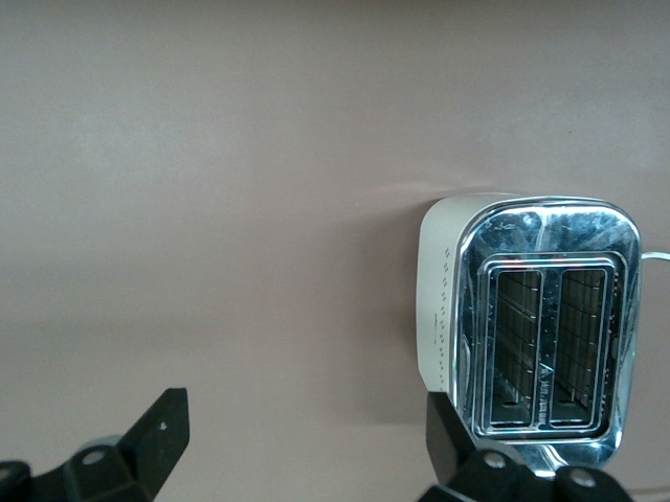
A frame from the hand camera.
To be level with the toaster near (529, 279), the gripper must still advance 18.4 centimeters.
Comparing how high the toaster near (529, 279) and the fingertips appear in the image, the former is higher.
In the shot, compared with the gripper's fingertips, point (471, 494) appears lower.
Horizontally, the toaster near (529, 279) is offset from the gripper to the right.
